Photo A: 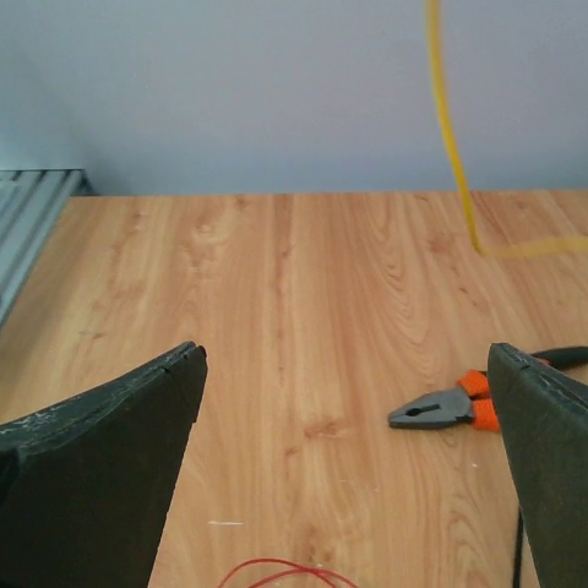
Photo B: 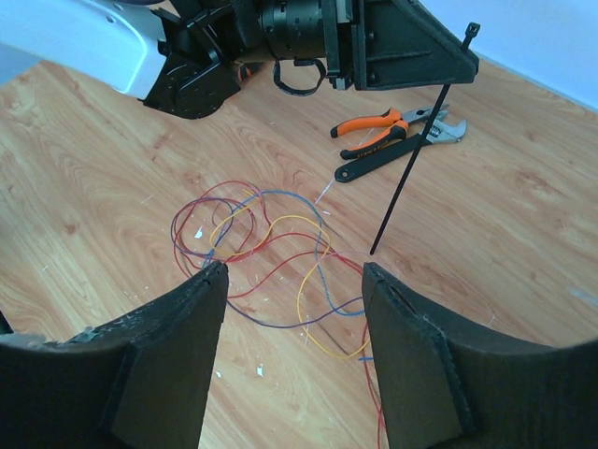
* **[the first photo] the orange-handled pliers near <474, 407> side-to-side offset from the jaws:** Right 107 mm
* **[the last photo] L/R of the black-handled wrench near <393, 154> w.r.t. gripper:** Right
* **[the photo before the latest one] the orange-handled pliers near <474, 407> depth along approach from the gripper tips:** 93 mm
